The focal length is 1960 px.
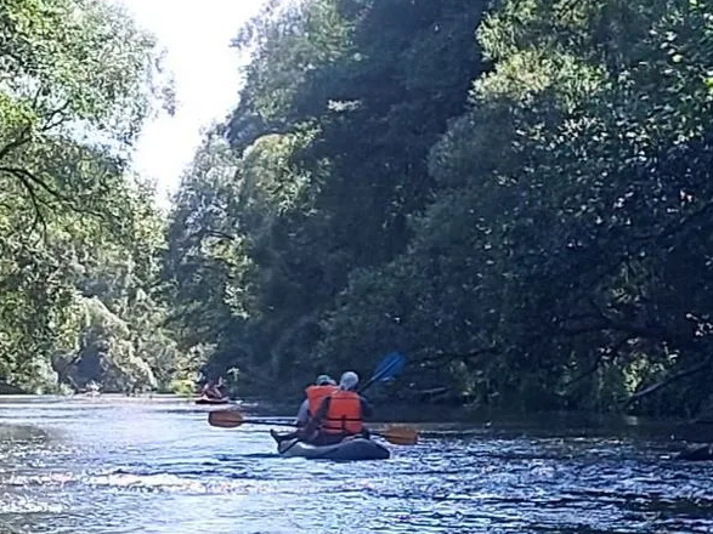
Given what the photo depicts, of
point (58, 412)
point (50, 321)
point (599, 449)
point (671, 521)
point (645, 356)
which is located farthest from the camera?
point (58, 412)

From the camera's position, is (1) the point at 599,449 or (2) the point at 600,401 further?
(2) the point at 600,401

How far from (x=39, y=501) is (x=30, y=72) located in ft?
34.0

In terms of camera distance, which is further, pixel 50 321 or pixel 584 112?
pixel 50 321

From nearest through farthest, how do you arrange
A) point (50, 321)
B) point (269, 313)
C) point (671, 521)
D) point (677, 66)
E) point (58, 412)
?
point (671, 521) → point (677, 66) → point (50, 321) → point (58, 412) → point (269, 313)

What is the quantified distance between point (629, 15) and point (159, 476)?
16.4m

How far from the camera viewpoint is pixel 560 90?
3607 centimetres

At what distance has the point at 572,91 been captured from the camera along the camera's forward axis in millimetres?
35298

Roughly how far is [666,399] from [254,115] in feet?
135

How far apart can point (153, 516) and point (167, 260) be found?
51.4 metres

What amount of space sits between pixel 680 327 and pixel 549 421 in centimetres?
341

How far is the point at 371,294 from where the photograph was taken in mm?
45798

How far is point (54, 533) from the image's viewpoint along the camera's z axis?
14121 mm

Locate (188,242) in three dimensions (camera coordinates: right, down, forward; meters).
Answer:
(-6.05, -0.90, 70.36)

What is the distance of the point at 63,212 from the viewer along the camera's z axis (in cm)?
3147

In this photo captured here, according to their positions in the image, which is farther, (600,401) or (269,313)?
(269,313)

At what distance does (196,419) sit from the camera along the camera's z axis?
132 feet

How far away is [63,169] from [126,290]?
82.0 ft

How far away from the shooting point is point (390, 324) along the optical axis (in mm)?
45278

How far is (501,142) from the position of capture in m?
37.9

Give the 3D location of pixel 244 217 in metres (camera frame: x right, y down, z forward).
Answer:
(-3.55, -1.56, 61.98)

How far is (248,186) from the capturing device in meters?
62.0

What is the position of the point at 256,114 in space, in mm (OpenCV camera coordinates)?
(-3751, -5737, 73385)
